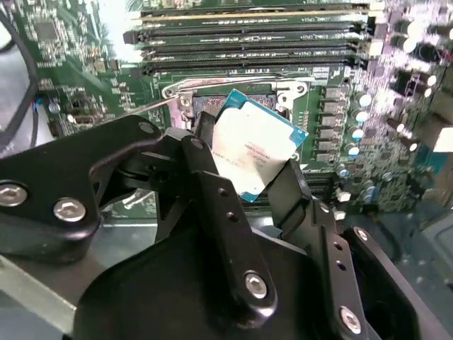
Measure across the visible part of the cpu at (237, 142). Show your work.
True size ≈ 4.3 cm
Endpoints: (213, 127), (281, 169)
Apparent size = sqrt((281 - 213)^2 + (169 - 127)^2) = 80 px
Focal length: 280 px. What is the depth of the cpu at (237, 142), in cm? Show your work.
Distance = focal length * true size / apparent size = 280 * 4.3 / 80 = 15.1 cm
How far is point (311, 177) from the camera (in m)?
0.237
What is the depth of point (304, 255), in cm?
9.0
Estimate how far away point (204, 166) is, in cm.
9.9
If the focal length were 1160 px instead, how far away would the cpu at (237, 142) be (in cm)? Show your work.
Distance = focal length * true size / apparent size = 1160 * 4.3 / 80 = 62.4 cm
